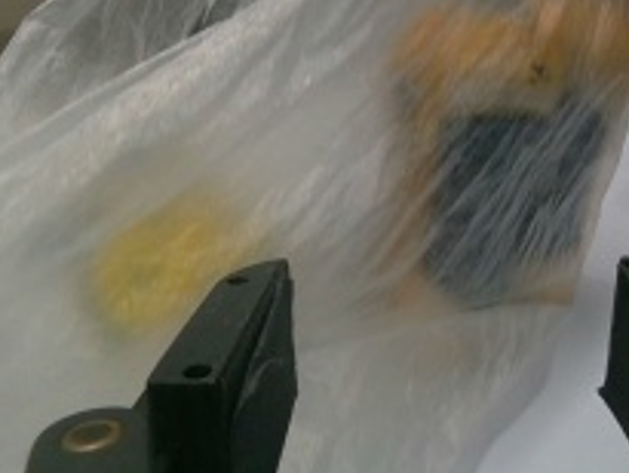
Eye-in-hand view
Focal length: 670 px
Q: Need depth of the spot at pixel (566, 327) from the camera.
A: 28.5 cm
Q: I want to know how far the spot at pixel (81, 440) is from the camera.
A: 6.9 cm
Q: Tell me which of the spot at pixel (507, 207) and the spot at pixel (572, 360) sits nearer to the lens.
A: The spot at pixel (507, 207)
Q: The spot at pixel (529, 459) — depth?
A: 22.5 cm
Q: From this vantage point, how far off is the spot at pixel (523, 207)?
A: 23.3 cm
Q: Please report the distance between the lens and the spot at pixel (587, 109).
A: 23.6 cm
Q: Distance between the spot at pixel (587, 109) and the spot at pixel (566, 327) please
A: 10.1 cm
